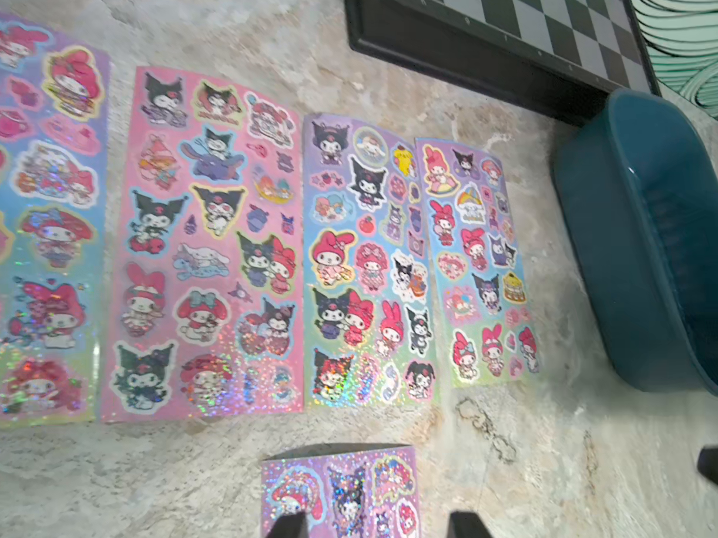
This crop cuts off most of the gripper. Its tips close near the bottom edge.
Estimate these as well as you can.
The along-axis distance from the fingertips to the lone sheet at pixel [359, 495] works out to 81 mm.
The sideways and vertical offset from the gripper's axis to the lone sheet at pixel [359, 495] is 9 mm left and 89 mm down.
